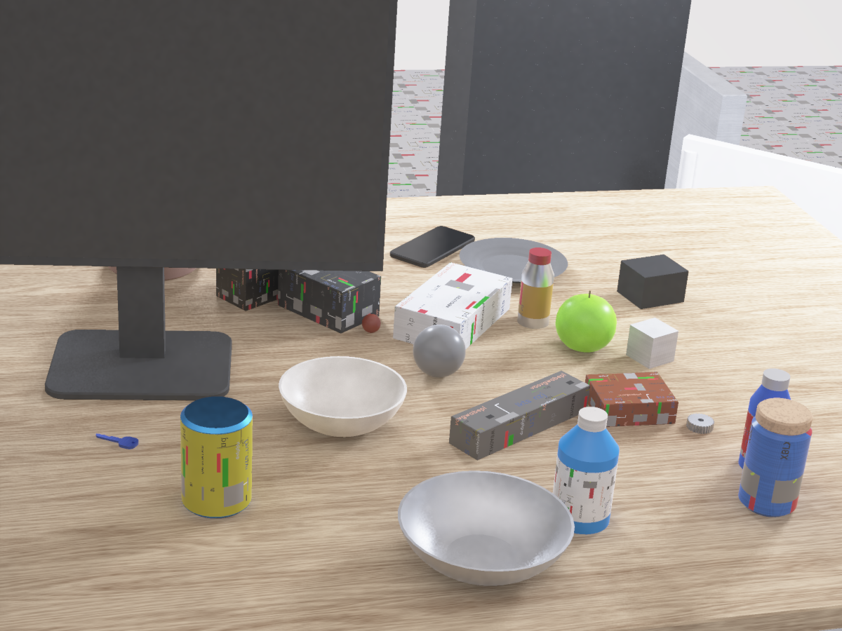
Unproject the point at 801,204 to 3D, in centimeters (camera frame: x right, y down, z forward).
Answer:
(79.1, -23.1, 298.5)

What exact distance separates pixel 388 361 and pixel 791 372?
531mm

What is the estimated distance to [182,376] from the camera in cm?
175.7

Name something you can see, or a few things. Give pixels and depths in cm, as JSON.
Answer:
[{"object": "gear", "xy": [699, 423], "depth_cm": 173.0}, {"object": "box", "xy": [652, 281], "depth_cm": 202.3}]

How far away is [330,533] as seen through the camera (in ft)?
4.91

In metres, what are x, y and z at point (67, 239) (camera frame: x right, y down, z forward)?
(-0.420, -0.090, 1.705)

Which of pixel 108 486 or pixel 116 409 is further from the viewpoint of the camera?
pixel 116 409

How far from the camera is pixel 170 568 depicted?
142.5 cm

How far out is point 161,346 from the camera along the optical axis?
179.0cm

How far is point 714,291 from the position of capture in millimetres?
2108

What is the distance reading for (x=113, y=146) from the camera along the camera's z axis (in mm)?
1659

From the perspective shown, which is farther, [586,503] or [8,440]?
[8,440]

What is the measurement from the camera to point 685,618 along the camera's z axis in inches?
55.28

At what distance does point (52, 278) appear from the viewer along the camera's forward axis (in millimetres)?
2009

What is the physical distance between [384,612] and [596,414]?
1.004 feet

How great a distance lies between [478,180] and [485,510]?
5.604 feet

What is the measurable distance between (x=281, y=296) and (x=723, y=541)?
0.72m

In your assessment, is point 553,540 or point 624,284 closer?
point 553,540
